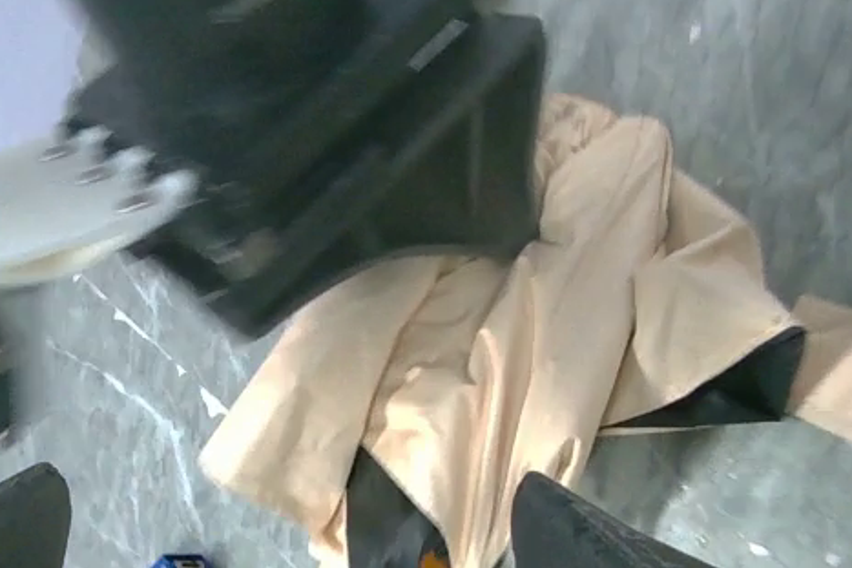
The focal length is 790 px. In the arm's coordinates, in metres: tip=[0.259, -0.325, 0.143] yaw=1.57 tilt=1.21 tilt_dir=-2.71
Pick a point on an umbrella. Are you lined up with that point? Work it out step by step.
Umbrella: at (535, 358)
Where the gripper would land if lowered straight down: (642, 487)
Offset right in the picture: about -0.009 m
Offset up in the picture: about 0.036 m
Picture right, in the arm's axes = (cos(yaw), sin(yaw)) = (cos(1.57), sin(1.57)) = (0.001, 1.000)
Picture up, in the arm's axes = (-sin(yaw), cos(yaw)) = (-1.000, 0.001)
Move = offset right * picture right + offset up * picture up = -0.009 * (0.001, 1.000) + 0.036 * (-1.000, 0.001) = (-0.036, -0.009) m
Goal = tip + move = (0.259, -0.325) + (-0.036, -0.009) = (0.223, -0.334) m
Distance to move = sqrt((-0.036)^2 + (-0.009)^2) = 0.037 m
Lined up (within 0.02 m)? 0.037 >= 0.02, so no
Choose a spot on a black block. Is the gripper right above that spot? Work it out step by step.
Black block: at (334, 112)
Where the gripper would land if lowered straight down: (642, 487)
Offset right in the picture: about 0.005 m, ignoring height (the point only appears left of the landing spot because of the viewpoint)
Offset up in the picture: about 0.074 m
Picture right, in the arm's axes = (cos(yaw), sin(yaw)) = (cos(1.57), sin(1.57)) = (0.001, 1.000)
Picture up, in the arm's axes = (-sin(yaw), cos(yaw)) = (-1.000, 0.001)
Move = offset right * picture right + offset up * picture up = 0.005 * (0.001, 1.000) + 0.074 * (-1.000, 0.001) = (-0.074, 0.005) m
Goal = tip + move = (0.259, -0.325) + (-0.074, 0.005) = (0.185, -0.320) m
Distance to move = sqrt((-0.074)^2 + 0.005^2) = 0.074 m
Lined up (within 0.02 m)? 0.074 >= 0.02, so no
